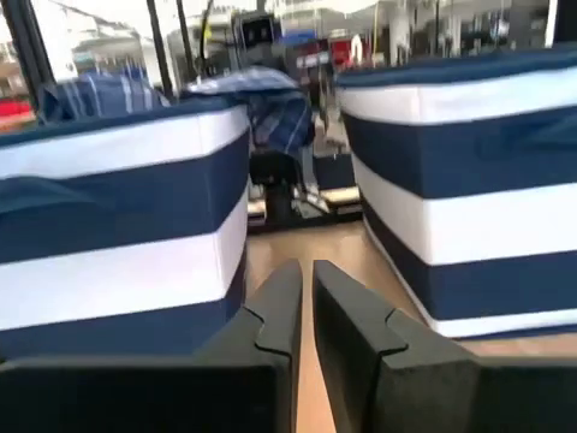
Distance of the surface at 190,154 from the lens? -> 0.30 m
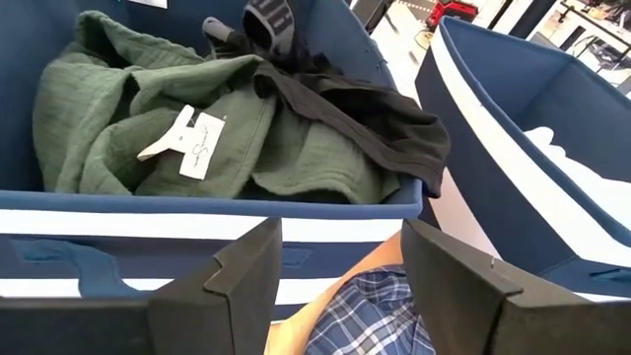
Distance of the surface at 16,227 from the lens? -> 0.13 m
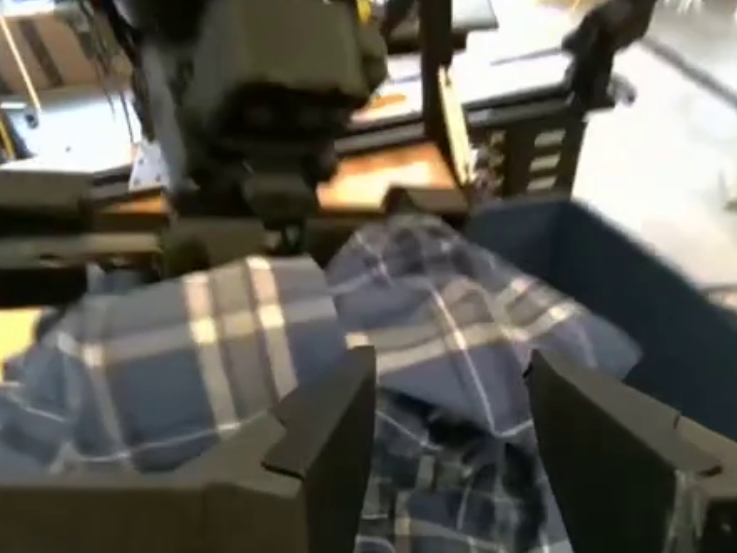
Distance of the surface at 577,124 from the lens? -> 0.83 m
